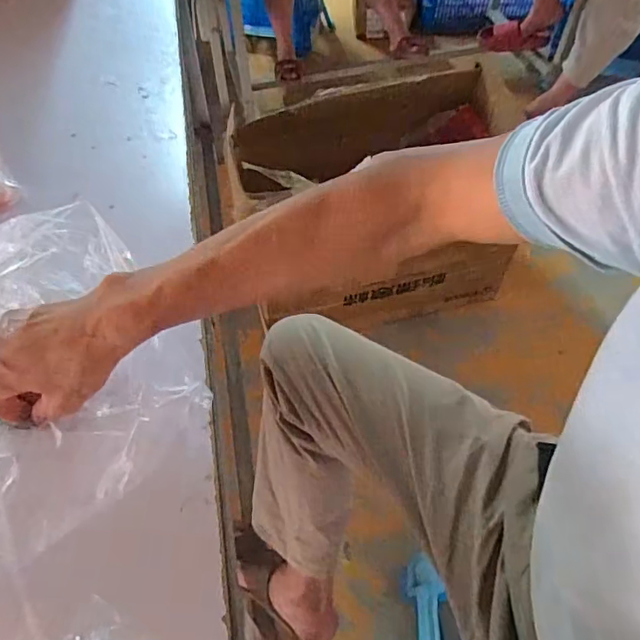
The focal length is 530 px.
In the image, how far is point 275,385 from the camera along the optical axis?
665 mm

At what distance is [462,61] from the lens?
6.904 ft

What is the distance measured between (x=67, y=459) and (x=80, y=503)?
0.032 meters

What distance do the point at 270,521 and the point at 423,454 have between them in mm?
365

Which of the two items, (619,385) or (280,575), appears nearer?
(619,385)

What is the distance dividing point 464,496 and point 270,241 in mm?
330

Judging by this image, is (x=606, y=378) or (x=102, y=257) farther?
(x=102, y=257)

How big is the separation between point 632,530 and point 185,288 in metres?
0.307

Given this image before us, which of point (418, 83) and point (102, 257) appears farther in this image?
point (418, 83)

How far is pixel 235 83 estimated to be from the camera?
6.345 feet

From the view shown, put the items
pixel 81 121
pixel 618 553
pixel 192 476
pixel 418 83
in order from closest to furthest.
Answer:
pixel 618 553 < pixel 192 476 < pixel 81 121 < pixel 418 83

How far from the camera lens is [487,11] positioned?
94.69 inches

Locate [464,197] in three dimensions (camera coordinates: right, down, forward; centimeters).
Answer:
(9.1, -7.7, 33.2)

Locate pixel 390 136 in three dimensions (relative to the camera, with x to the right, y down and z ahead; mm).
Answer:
(182, -478, 1358)

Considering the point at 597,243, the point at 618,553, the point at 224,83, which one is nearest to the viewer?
the point at 597,243

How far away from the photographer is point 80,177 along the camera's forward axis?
0.658 meters

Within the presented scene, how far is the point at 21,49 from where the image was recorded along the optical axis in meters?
1.005

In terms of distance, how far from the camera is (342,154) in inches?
53.63

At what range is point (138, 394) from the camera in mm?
391

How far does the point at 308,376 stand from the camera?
62.6 centimetres

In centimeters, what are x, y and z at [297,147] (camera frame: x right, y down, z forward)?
(-5.7, -43.7, 131.6)

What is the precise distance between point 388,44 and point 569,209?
8.321ft

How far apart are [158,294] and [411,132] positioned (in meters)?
1.173
